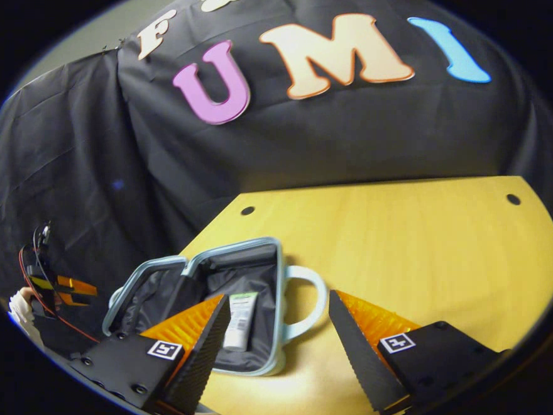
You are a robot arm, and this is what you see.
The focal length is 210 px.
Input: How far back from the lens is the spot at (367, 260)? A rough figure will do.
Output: 360 millimetres.
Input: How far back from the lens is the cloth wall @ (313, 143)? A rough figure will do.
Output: 573 millimetres.
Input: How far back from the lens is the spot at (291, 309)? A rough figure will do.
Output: 322 millimetres.
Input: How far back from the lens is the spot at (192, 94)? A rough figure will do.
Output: 572 millimetres.
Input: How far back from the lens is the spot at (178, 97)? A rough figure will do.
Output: 592 millimetres.
